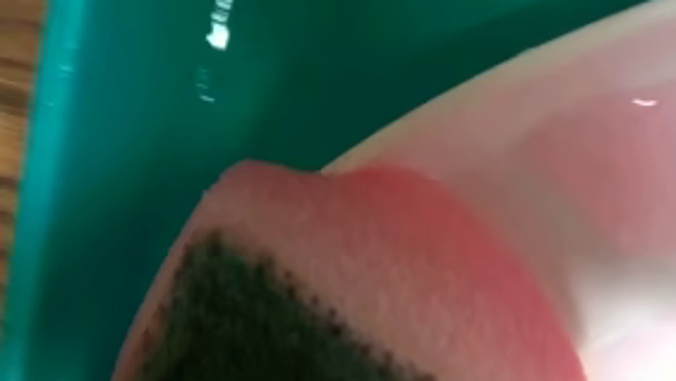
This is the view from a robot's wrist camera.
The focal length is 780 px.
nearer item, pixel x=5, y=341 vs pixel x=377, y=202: pixel x=377, y=202
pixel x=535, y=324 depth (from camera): 87 millimetres
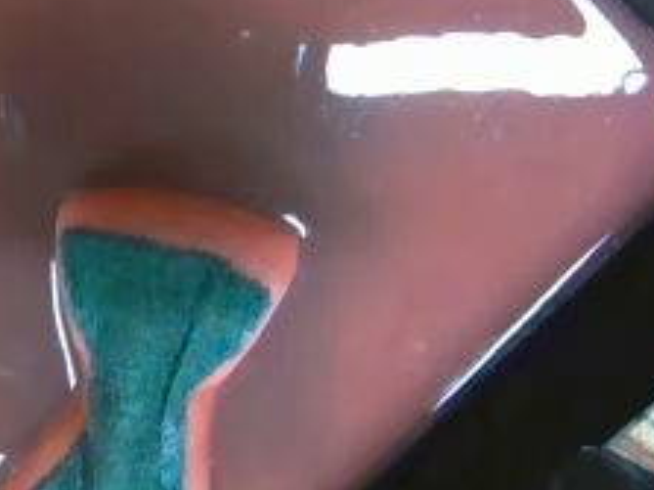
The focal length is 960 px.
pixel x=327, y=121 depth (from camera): 213 millimetres
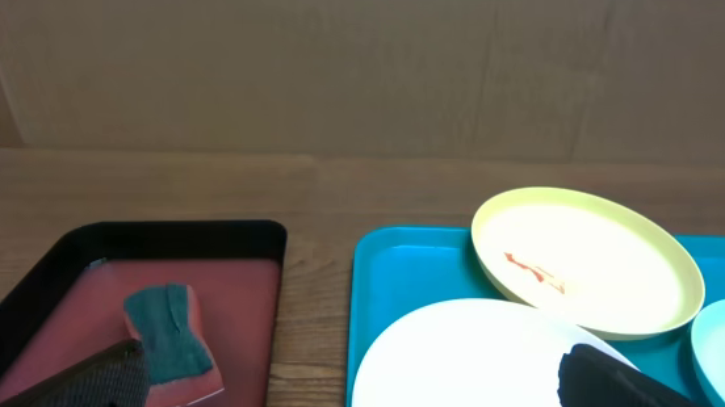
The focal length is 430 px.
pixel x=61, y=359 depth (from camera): 286 millimetres
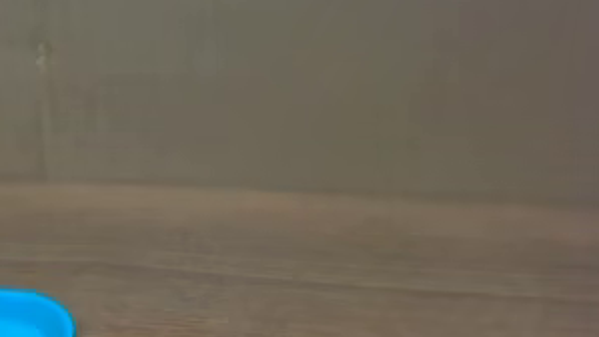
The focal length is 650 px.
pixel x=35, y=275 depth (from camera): 447 millimetres
